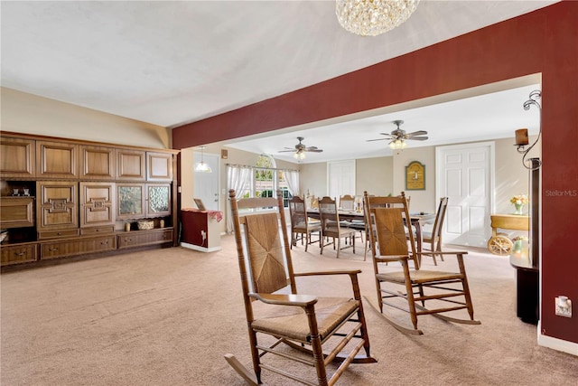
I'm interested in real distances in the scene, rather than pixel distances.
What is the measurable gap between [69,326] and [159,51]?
270 cm

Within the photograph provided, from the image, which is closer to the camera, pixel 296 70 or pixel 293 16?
pixel 293 16

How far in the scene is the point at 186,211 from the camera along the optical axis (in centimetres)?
582

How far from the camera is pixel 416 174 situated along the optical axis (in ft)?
22.0

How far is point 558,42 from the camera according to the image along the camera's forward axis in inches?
79.3

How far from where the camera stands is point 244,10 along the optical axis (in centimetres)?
224

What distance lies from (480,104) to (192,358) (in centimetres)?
448

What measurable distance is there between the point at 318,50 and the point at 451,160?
190 inches

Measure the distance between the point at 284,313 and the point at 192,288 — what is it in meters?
2.01

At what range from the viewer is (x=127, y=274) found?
3965 mm

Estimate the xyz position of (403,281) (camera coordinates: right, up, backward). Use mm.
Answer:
(939, -728, -2344)

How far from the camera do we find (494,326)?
2.36 metres

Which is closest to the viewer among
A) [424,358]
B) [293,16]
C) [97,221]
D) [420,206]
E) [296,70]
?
[424,358]

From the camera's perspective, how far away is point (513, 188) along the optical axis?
18.1ft

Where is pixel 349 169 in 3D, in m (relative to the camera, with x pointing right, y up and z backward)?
(1.88, 0.73, -8.91)

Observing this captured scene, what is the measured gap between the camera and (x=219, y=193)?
24.8 feet

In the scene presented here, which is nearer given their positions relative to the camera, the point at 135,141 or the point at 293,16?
the point at 293,16

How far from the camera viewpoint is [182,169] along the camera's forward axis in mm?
6012

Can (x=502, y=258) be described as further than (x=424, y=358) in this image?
Yes

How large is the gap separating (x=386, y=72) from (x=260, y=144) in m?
5.06

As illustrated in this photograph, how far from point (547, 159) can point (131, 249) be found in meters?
5.89

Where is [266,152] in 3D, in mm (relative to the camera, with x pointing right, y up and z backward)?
(-671, 1233, -8648)

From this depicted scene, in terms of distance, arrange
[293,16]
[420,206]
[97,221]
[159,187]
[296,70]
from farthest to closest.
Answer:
[420,206] > [159,187] > [97,221] > [296,70] > [293,16]
